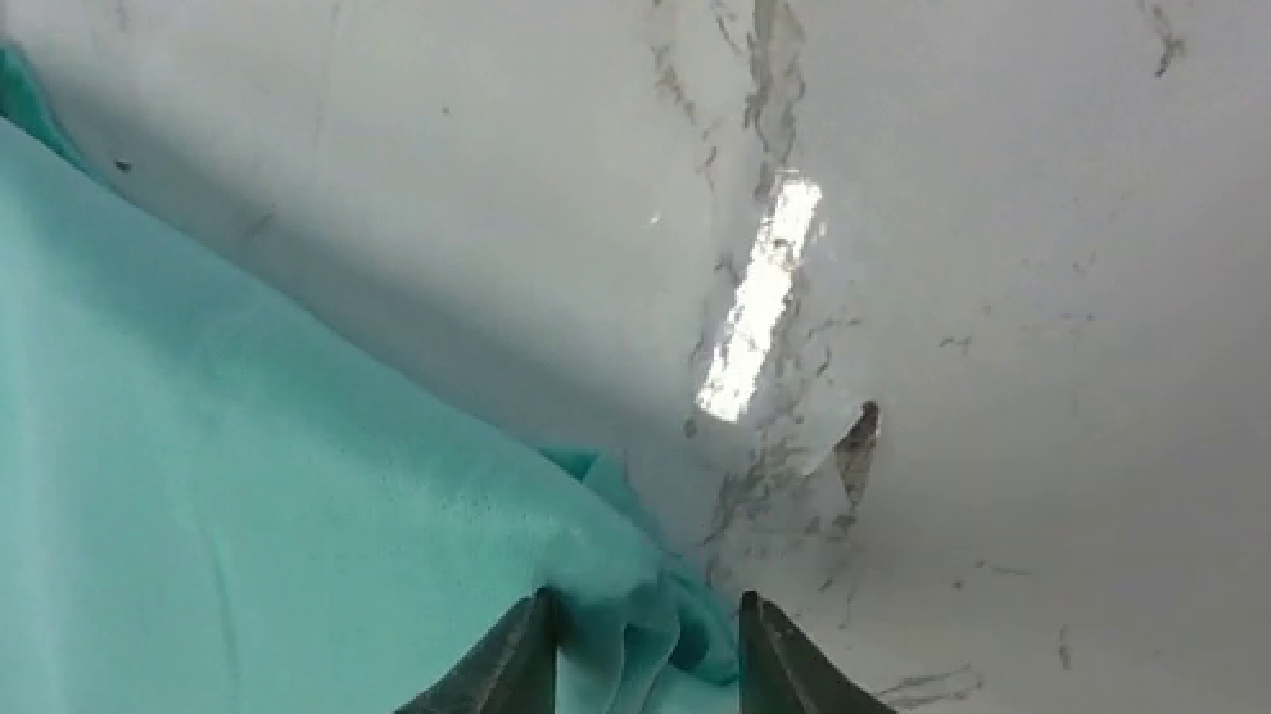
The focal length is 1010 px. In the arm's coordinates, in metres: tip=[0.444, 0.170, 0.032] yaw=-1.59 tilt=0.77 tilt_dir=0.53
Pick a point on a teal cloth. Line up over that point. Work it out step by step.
Teal cloth: at (163, 538)
Going straight down, the gripper lands at: (644, 627)
Error right in the picture ≈ -0.096 m
Error up in the picture ≈ 0.003 m
Picture right, in the arm's axes = (cos(yaw), sin(yaw)) = (cos(-1.59), sin(-1.59)) = (-0.019, -1.000)
Picture up, in the arm's axes = (-sin(yaw), cos(yaw)) = (1.000, -0.019)
Move = error right * picture right + error up * picture up = -0.096 * (-0.019, -1.000) + 0.003 * (1.000, -0.019) = (0.005, 0.096) m
New position = tip + move = (0.444, 0.170) + (0.005, 0.096) = (0.449, 0.266) m
Distance to move = sqrt(0.005^2 + 0.096^2) = 0.096 m
Lined up before moving (within 0.02 m)? 0.096 >= 0.02, so no
